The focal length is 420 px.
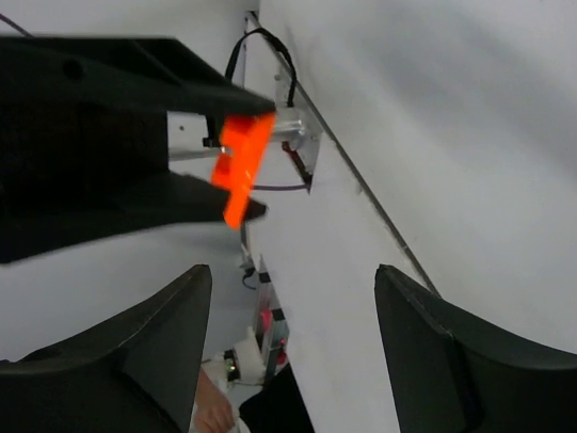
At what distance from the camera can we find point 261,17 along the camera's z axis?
810 mm

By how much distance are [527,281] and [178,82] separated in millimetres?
288

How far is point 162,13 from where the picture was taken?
84.7cm

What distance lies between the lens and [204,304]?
139 mm

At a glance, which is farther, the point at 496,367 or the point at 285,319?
the point at 285,319

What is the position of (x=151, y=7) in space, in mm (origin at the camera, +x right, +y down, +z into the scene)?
(-271, -415, 834)

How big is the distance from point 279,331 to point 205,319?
0.92 metres

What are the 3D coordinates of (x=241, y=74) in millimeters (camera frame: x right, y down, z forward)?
(-110, -335, 987)

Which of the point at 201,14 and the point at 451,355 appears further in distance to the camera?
the point at 201,14

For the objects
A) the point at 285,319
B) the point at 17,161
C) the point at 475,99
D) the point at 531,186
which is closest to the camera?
the point at 17,161

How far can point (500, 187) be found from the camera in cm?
32.6

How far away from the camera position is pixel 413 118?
41.6cm

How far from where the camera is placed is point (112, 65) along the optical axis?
0.20 metres

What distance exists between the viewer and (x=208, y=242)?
1.43 metres

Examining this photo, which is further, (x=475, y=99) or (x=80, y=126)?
(x=475, y=99)

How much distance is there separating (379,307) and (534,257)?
22.2cm

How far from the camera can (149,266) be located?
1.41m

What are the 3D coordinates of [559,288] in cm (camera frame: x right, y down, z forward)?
(19.3, 5.1, 29.1)

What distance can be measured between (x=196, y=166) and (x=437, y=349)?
1.09 m

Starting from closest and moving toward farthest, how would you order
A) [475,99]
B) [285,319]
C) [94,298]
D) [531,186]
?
[531,186] → [475,99] → [285,319] → [94,298]

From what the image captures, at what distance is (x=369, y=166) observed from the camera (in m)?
0.51

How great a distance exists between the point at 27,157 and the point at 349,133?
1.377 ft

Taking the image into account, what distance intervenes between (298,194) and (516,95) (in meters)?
0.49
